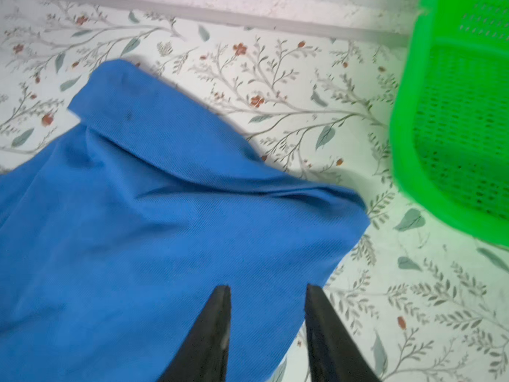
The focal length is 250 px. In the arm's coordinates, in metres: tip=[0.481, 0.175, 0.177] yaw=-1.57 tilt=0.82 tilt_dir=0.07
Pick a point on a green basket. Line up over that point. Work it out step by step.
Green basket: pixel (508, 118)
Going straight down, the gripper lands at: (278, 272)
Error right in the picture ≈ 0.254 m
Error up in the picture ≈ 0.142 m
Picture right, in the arm's axes = (cos(yaw), sin(yaw)) = (cos(-1.57), sin(-1.57)) = (0.001, -1.000)
Picture up, in the arm's axes = (-sin(yaw), cos(yaw)) = (1.000, 0.001)
Move = error right · picture right + error up · picture up = 0.254 · (0.001, -1.000) + 0.142 · (1.000, 0.001) = (0.142, -0.254) m
New position = tip + move = (0.481, 0.175) + (0.142, -0.254) = (0.623, -0.079) m
Length of the move = √(0.142² + (-0.254)²) = 0.291 m
Lined up already (within 0.02 m)? 0.291 ≥ 0.02, so no
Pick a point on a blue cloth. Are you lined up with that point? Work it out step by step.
Blue cloth: pixel (82, 252)
Going straight down, the gripper lands at: (278, 272)
Error right in the picture ≈ -0.202 m
Error up in the picture ≈ 0.019 m
Picture right, in the arm's axes = (cos(yaw), sin(yaw)) = (cos(-1.57), sin(-1.57)) = (0.001, -1.000)
Picture up, in the arm's axes = (-sin(yaw), cos(yaw)) = (1.000, 0.001)
Move = error right · picture right + error up · picture up = -0.202 · (0.001, -1.000) + 0.019 · (1.000, 0.001) = (0.019, 0.202) m
New position = tip + move = (0.481, 0.175) + (0.019, 0.202) = (0.500, 0.377) m
Length of the move = √(0.019² + 0.202²) = 0.203 m
Lined up (within 0.02 m)? 0.203 ≥ 0.02, so no
